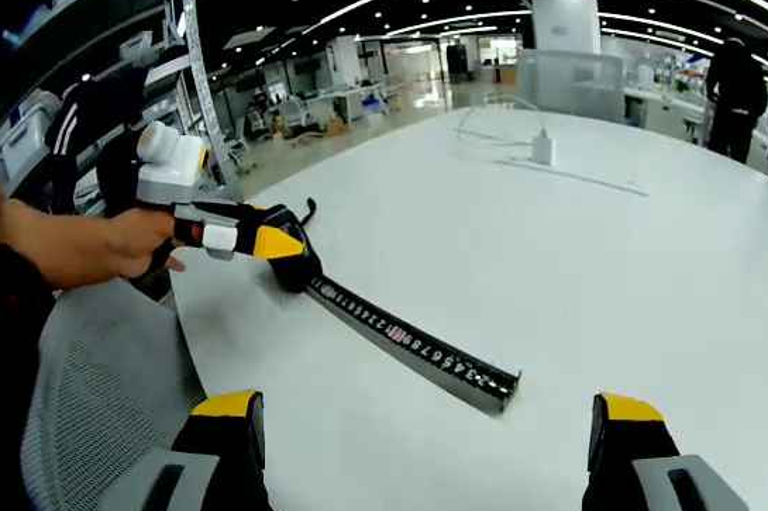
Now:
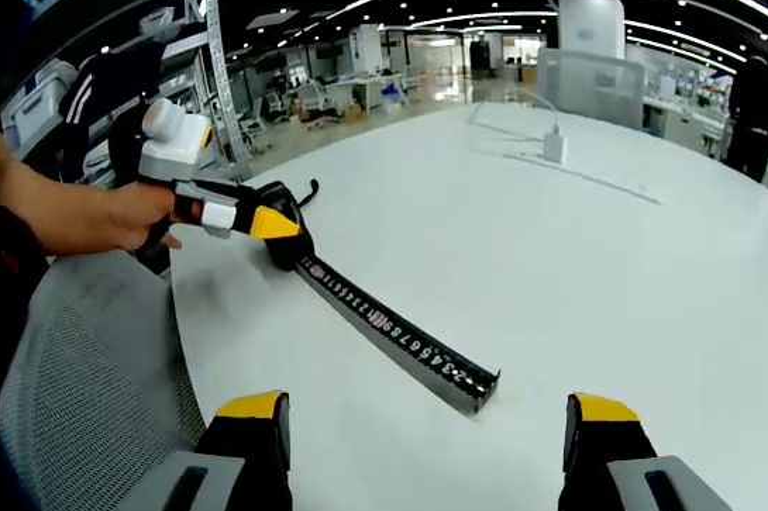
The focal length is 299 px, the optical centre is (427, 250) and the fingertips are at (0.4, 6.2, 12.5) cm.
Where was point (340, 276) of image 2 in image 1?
[353, 295]
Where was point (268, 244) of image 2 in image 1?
[273, 265]
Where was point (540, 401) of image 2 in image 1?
[559, 398]
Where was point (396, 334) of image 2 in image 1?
[417, 346]
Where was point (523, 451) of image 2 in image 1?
[548, 444]
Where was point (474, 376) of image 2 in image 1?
[496, 379]
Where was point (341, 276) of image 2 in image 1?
[354, 295]
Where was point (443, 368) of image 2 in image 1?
[466, 374]
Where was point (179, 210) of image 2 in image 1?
[180, 233]
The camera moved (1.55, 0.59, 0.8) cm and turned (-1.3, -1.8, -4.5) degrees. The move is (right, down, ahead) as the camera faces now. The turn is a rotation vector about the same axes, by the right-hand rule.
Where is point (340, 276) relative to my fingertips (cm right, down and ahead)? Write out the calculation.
Match in image 1: (353, 295)
Lens distortion: small
With the camera's turn undone = (353, 295) rotated by (1.3, 1.8, 4.5) degrees = (360, 282)
Disparity in x = 360 - 340 = 20 px
Pixels from centre = 360 - 427 = -67 px
Depth = (focal length × move right - pixels from centre × move ahead) / disparity = (299 × 1.55 - (-67) × 0.8) / 20 = (463.45 - (-53.6)) / 20 = 517.05 / 20 = 25.9 cm
Right of the camera ≈ -7.8 cm
Down from the camera ≈ 2.4 cm
Offset = (right, down, depth) - fingertips = (-7.8, 2.4, 25.9) - (0.4, 6.2, 12.5) = (-8.2, -3.8, 13.4) cm
Would the fingertips close on that exact spot? no
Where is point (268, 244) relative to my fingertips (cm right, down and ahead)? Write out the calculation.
Match in image 1: (273, 265)
Lens distortion: too large to triangulate
Depth ≈ 30.3 cm
Right of the camera ≈ -17.9 cm
Down from the camera ≈ -0.7 cm
Offset = (right, down, depth) - fingertips = (-17.9, -0.7, 30.3) - (0.4, 6.2, 12.5) = (-18.3, -6.9, 17.8) cm
Would the fingertips close on that exact spot? no
